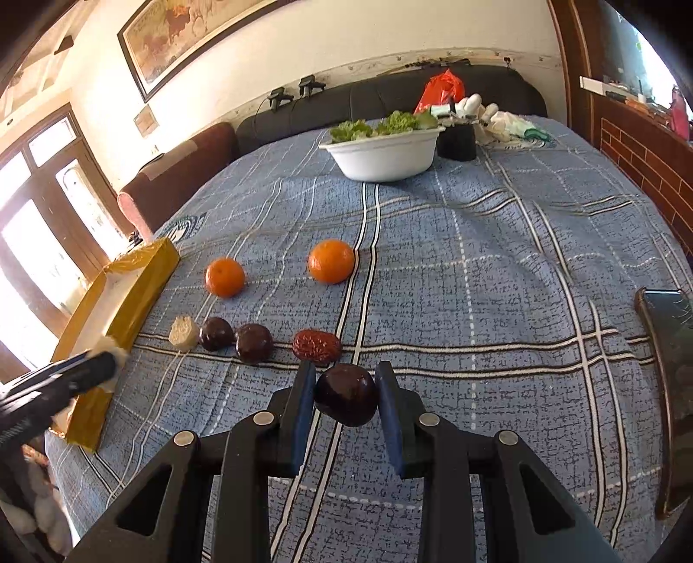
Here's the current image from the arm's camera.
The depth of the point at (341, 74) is 1167 millimeters.
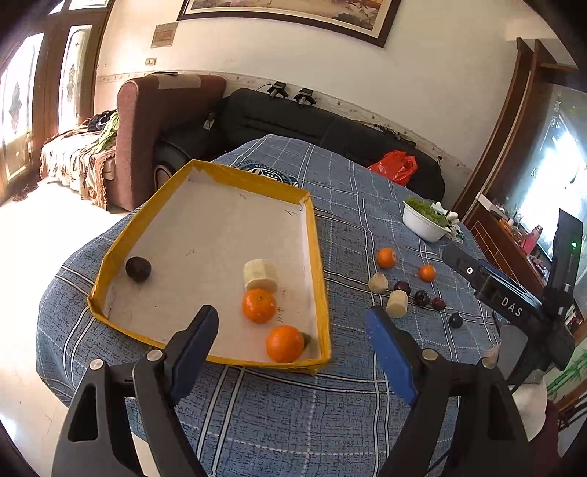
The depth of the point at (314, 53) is 1276 millimeters.
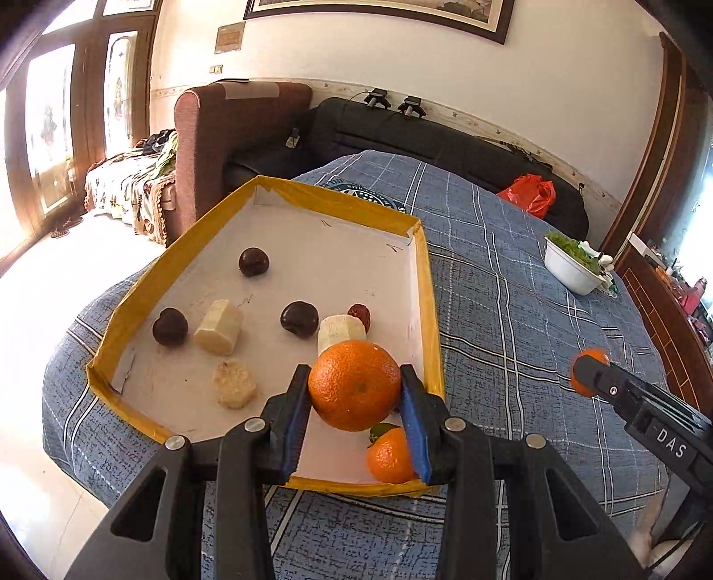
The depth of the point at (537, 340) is 281 millimeters.
